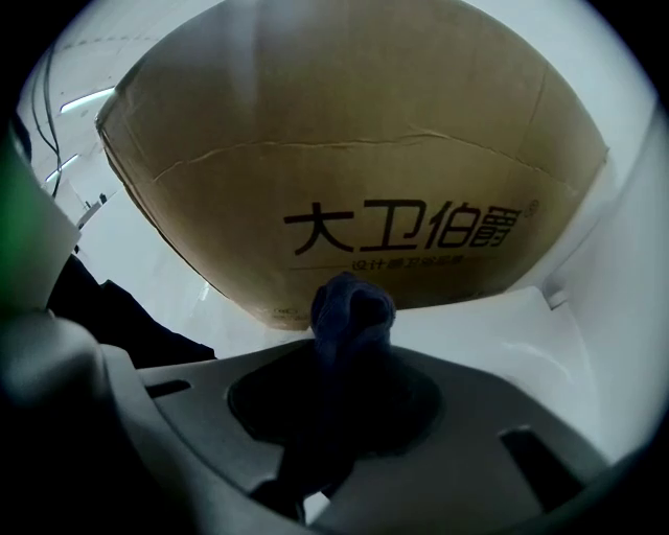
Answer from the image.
> How far from pixel <243, 334> is pixel <276, 214> (m)? Roughly is fine. Format: JSON
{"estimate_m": 0.58}
> What distance separates pixel <320, 159> from the camera (m)? Roughly is fine. Format: JSON
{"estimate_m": 0.13}
> Next: pixel <243, 334> or pixel <326, 213>, which is closer to the camera? Format: JSON
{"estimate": "pixel <326, 213>"}
> Quick sanity check: pixel <257, 140> more than 0.06 m out from the camera? Format: JSON
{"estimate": true}
> Where along the depth axis is pixel <276, 214>, counting from the camera (m)? Roughly is fine. Format: JSON
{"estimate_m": 0.17}
